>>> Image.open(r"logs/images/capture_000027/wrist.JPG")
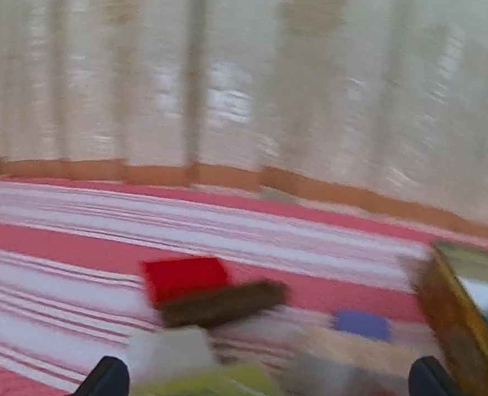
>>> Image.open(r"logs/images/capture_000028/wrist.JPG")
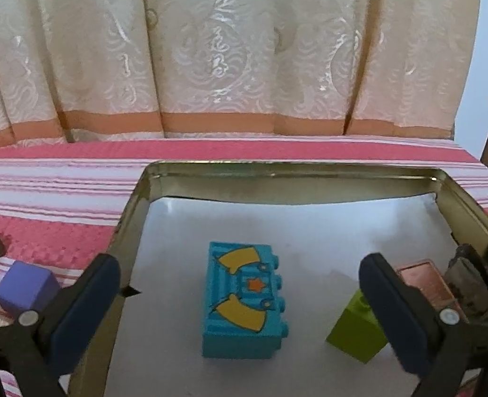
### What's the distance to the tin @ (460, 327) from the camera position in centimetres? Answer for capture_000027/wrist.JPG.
The camera is 20.1 cm from the tin @ (460, 327).

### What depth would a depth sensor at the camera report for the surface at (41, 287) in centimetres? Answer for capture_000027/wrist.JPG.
Maybe 24.7 cm.

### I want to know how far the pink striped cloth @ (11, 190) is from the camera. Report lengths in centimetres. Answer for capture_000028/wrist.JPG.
25.8 cm or so.

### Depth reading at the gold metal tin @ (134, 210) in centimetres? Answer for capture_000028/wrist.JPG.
Around 19.1 cm.

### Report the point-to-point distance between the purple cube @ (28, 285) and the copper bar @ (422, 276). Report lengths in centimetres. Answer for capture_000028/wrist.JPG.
Estimated: 27.4 cm.

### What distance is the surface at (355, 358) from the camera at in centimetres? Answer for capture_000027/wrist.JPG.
Its depth is about 16.2 cm.

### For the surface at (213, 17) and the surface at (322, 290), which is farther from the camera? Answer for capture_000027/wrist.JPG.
The surface at (213, 17) is more distant.

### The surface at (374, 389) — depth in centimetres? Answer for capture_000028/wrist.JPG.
The camera is 12.8 cm from the surface at (374, 389).

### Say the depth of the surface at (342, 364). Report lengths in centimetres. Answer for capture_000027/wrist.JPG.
Depth: 15.7 cm.

